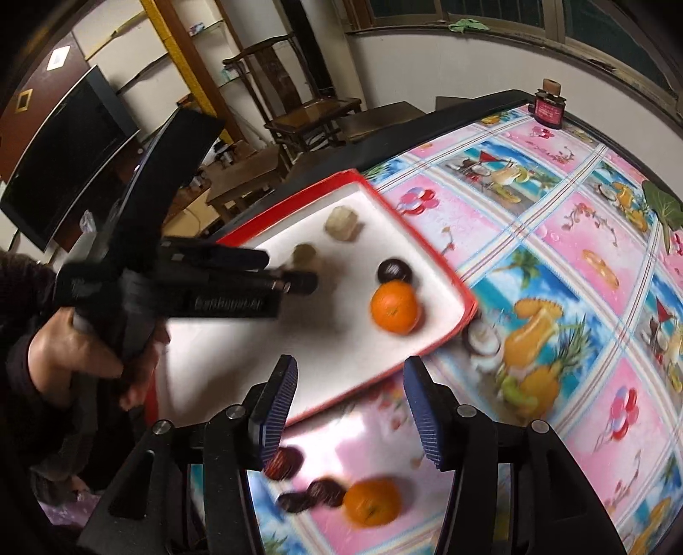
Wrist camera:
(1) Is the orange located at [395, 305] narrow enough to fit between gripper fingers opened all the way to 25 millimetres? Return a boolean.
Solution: False
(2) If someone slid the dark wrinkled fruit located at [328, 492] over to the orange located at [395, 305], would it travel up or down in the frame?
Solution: Up
